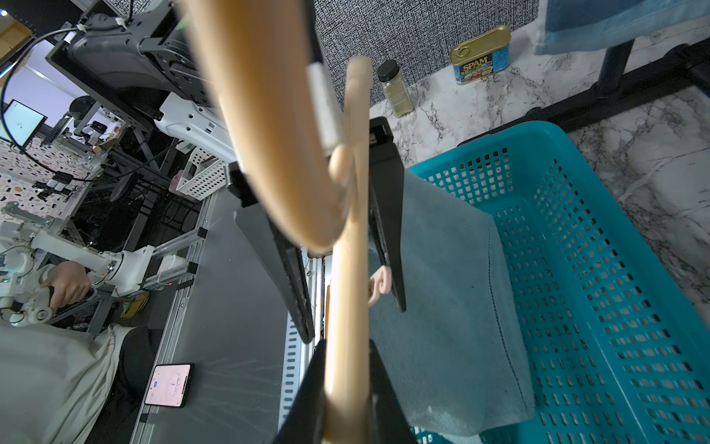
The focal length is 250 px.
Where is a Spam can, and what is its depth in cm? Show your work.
Pixel: (479, 57)
Edges: (475, 38), (491, 73)
Size in pixels = sqrt((491 - 475)**2 + (73 - 38)**2) = 38 px
True size ~ 6.9 cm
Distance = focal length * true size / size in pixels = 250 * 6.9 / 38 = 45.4 cm
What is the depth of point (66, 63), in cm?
27.3
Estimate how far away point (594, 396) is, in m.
0.252
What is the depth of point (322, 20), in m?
0.548
